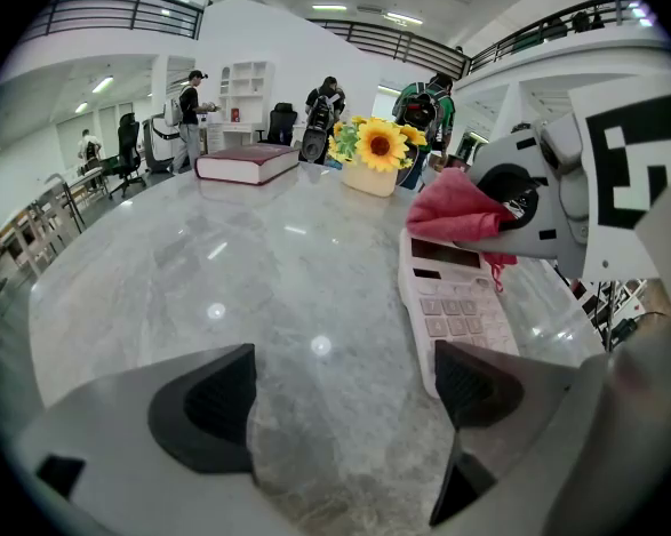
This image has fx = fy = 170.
calculator in frame = yes
